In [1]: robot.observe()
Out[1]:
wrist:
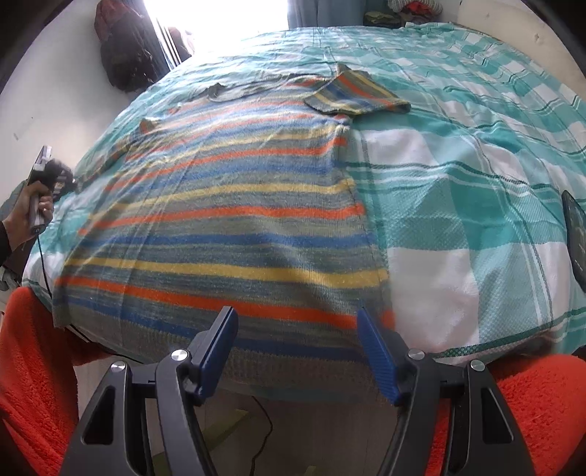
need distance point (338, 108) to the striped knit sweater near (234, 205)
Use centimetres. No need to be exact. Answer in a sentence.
The distance separating point (338, 108) and the striped knit sweater near (234, 205) is roughly 20 centimetres.
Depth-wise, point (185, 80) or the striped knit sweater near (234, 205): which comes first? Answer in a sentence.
Looking at point (185, 80) and the striped knit sweater near (234, 205), what sits nearer the lens is the striped knit sweater near (234, 205).
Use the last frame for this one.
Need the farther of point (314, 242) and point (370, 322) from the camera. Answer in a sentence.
Comparing how far point (314, 242) and point (370, 322) are from the camera, the farther is point (314, 242).
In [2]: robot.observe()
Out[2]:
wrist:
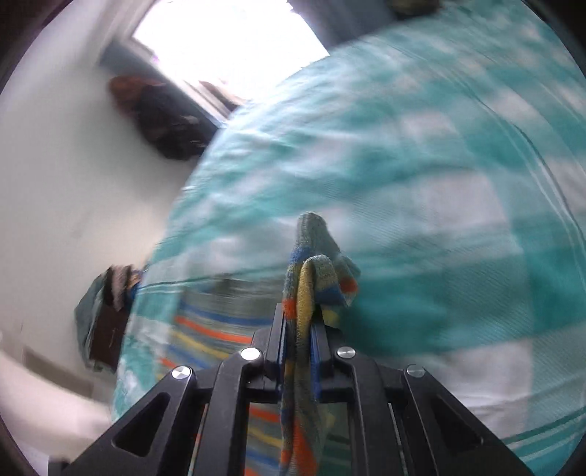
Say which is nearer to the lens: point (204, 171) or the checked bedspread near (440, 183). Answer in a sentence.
Comparing point (204, 171) and the checked bedspread near (440, 183), the smaller distance from the camera belongs to the checked bedspread near (440, 183).
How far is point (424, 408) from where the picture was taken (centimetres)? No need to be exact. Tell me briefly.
Point (424, 408) has a depth from the camera of 4 centimetres.
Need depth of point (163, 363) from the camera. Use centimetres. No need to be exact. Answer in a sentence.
From the viewpoint of this photo, point (163, 363) is 32 centimetres away.
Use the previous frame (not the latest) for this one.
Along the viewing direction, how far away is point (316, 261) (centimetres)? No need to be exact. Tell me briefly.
The camera's distance to point (316, 261) comes out to 15 centimetres.
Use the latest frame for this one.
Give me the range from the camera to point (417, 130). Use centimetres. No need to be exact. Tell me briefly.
The range from the camera to point (417, 130) is 24 centimetres.
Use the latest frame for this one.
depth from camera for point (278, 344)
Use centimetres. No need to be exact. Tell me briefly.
The camera sees point (278, 344) at a depth of 8 centimetres.
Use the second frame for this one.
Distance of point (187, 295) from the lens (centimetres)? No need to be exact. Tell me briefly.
Along the camera's viewing axis, point (187, 295) is 37 centimetres out.
